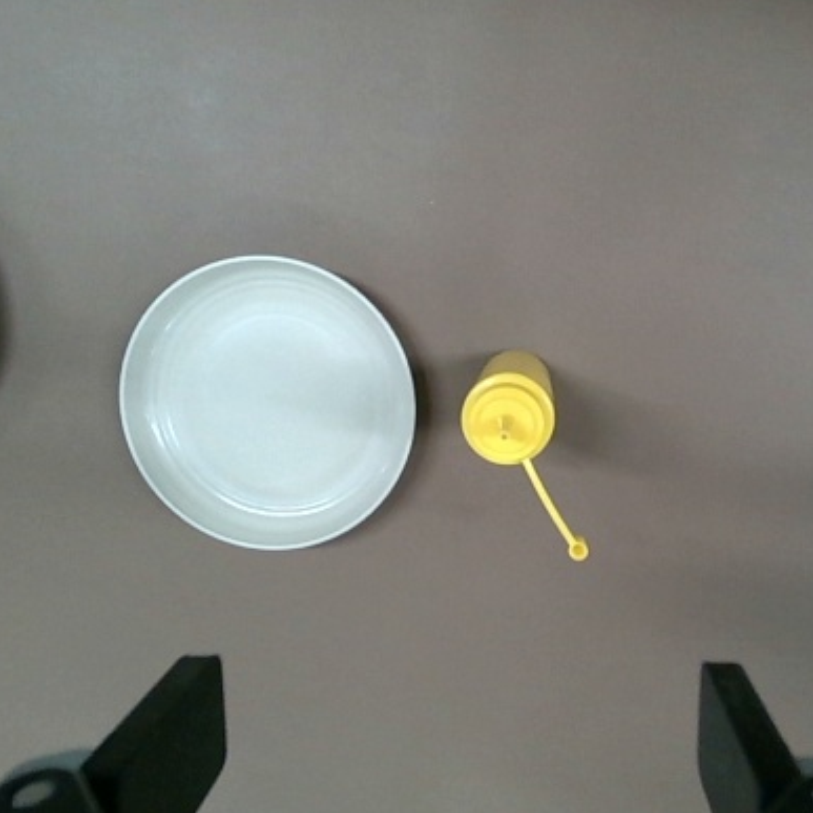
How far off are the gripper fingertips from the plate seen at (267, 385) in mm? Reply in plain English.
The plate seen at (267, 385) lies roughly 426mm from the fingertips.
